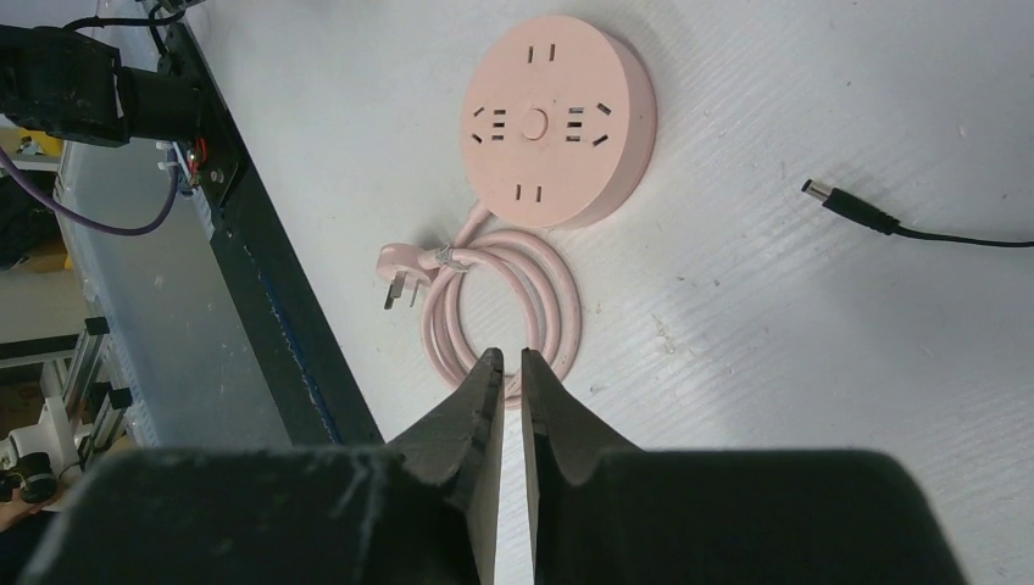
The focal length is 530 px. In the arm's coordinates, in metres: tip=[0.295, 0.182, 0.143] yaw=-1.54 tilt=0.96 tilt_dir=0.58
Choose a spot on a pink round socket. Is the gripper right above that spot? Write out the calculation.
Pink round socket: at (560, 118)
Where the gripper would land: (672, 311)
Error right in the image ≈ -0.044 m
Error up in the image ≈ 0.089 m
Image right, in the arm's axes = (cos(yaw), sin(yaw)) = (cos(-1.54), sin(-1.54)) = (0.031, -1.000)
Image up, in the arm's axes = (-sin(yaw), cos(yaw)) = (1.000, 0.031)
Move = error right × image right + error up × image up = -0.044 × (0.031, -1.000) + 0.089 × (1.000, 0.031) = (0.088, 0.047) m
Target = tip + move = (0.295, 0.182) + (0.088, 0.047) = (0.383, 0.229) m
Distance to move = √(0.088² + 0.047²) = 0.100 m
Lined up (within 0.02 m)? 0.100 ≥ 0.02, so no
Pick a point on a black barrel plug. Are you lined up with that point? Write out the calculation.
Black barrel plug: at (848, 206)
Where the gripper would land: (672, 311)
Error right in the image ≈ 0.069 m
Error up in the image ≈ 0.046 m
Image right, in the arm's axes = (cos(yaw), sin(yaw)) = (cos(-1.54), sin(-1.54)) = (0.031, -1.000)
Image up, in the arm's axes = (-sin(yaw), cos(yaw)) = (1.000, 0.031)
Move = error right × image right + error up × image up = 0.069 × (0.031, -1.000) + 0.046 × (1.000, 0.031) = (0.048, -0.068) m
Target = tip + move = (0.295, 0.182) + (0.048, -0.068) = (0.343, 0.114) m
Distance to move = √(0.048² + (-0.068)²) = 0.083 m
Lined up (within 0.02 m)? 0.083 ≥ 0.02, so no
